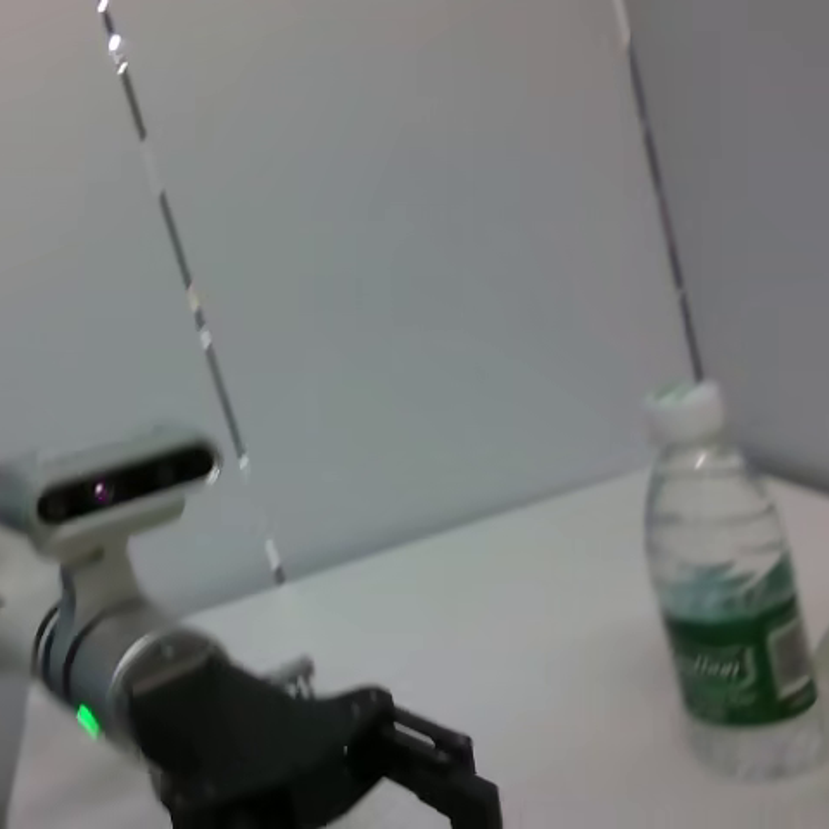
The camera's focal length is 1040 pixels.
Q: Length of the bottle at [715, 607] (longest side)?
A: Roughly 177 millimeters.
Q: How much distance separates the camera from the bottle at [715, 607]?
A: Roughly 448 millimeters.
